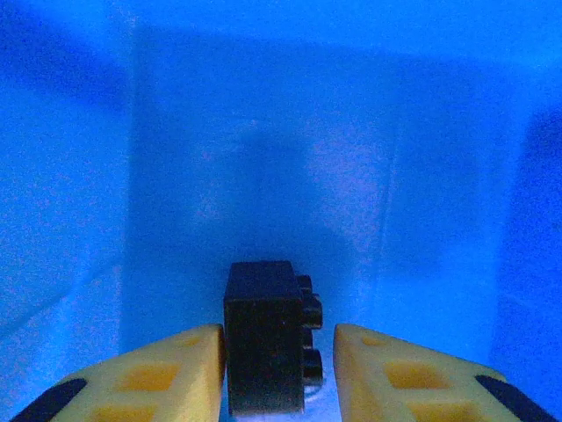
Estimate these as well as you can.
Prompt: Given 2.8 inches, is the spot at pixel (331, 408) nearer the camera than that? Return a boolean.
Response: False

Prompt: Camera-to-spot at pixel (261, 172) range?
Response: 4.2 inches.

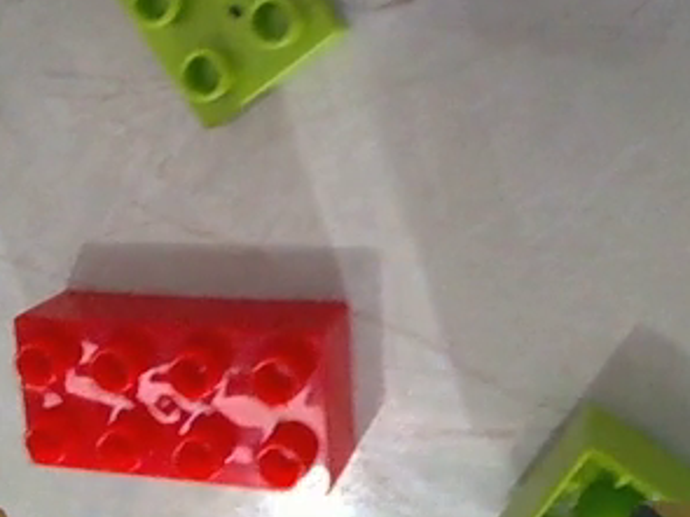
Prompt: Given 5.6 inches, is the spot at pixel (43, 260) nearer the camera than that? Return a boolean.
Response: False

Prompt: Camera-to-spot at pixel (461, 162) range?
Response: 6.6 inches.

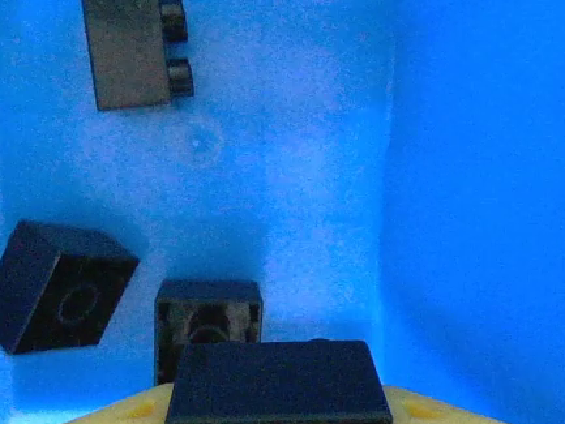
Prompt: Given 10 inches, is the spot at pixel (64, 141) nearer the camera than that? Return a boolean.
Response: True

Prompt: Camera-to-spot at pixel (480, 192) range?
Response: 4.5 inches.

